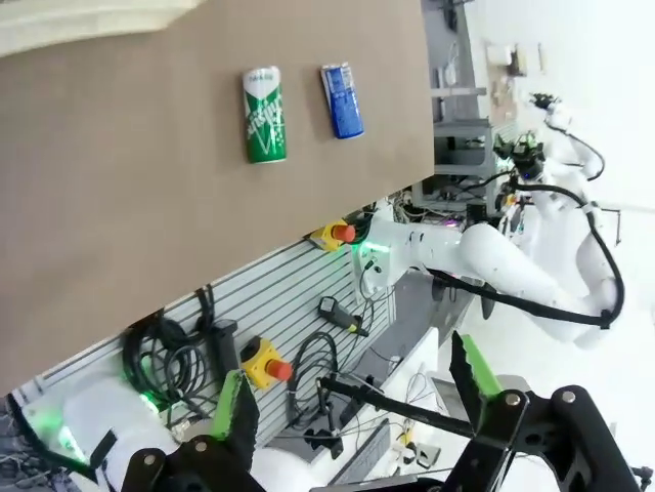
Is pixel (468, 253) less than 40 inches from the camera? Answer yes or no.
yes
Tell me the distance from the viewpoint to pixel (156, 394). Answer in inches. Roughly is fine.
20
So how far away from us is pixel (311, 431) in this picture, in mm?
822
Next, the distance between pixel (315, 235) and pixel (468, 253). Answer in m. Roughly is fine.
0.32
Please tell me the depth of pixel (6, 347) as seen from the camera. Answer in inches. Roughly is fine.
10
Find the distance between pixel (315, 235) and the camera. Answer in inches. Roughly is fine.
31
